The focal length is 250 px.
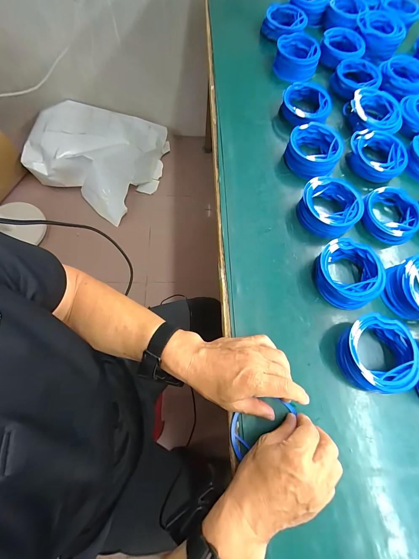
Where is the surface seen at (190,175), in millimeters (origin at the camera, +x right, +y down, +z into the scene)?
(-108, -600, 1447)

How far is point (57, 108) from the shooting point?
48.68 inches

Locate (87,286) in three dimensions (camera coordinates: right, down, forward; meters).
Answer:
(-0.166, 0.010, 0.340)

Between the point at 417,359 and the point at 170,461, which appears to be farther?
the point at 170,461

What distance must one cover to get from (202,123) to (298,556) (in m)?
1.569

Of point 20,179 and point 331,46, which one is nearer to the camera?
point 331,46

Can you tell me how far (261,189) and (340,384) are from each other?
34.6cm

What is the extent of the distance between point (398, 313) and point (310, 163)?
30.0cm

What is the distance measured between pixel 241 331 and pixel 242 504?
0.629 feet

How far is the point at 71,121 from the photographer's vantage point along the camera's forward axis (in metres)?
1.285

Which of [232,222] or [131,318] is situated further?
[232,222]

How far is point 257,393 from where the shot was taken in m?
0.292

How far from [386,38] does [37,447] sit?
0.975 m

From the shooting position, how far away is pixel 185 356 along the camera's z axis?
31.9 cm

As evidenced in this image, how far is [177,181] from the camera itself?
140.2 centimetres

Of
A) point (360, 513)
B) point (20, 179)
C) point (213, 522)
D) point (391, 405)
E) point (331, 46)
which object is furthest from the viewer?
point (20, 179)

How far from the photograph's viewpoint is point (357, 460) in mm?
326

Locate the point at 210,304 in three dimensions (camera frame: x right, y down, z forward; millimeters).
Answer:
(3, 68, 681)

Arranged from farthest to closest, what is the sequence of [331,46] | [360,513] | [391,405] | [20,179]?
[20,179]
[331,46]
[391,405]
[360,513]

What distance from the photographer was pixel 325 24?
62.7 cm

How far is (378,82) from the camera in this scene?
520 mm

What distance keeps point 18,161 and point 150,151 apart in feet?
2.105

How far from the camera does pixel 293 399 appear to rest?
29.5 centimetres
